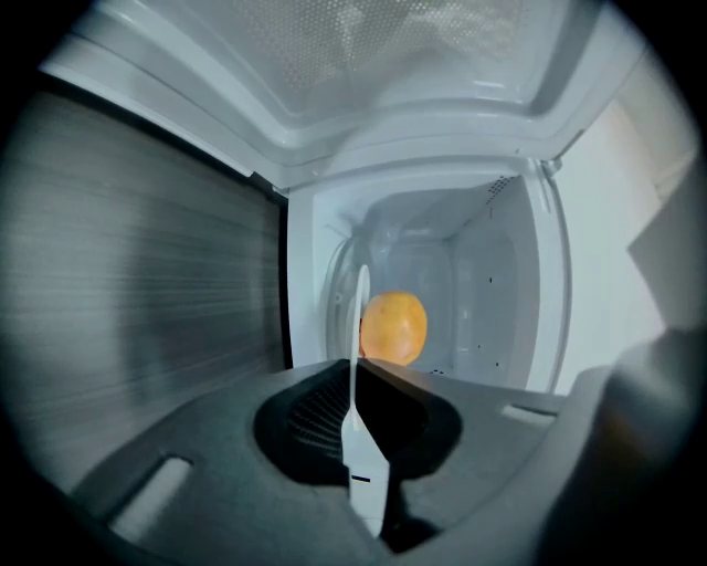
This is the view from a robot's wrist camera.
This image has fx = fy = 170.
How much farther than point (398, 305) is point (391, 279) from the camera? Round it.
23 centimetres.
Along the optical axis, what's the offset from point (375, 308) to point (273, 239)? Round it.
2 centimetres.
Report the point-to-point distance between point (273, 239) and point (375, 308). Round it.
12 centimetres.
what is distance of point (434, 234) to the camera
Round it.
31 centimetres.
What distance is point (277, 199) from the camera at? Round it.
15 centimetres.
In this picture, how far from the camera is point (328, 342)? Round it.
16 centimetres.
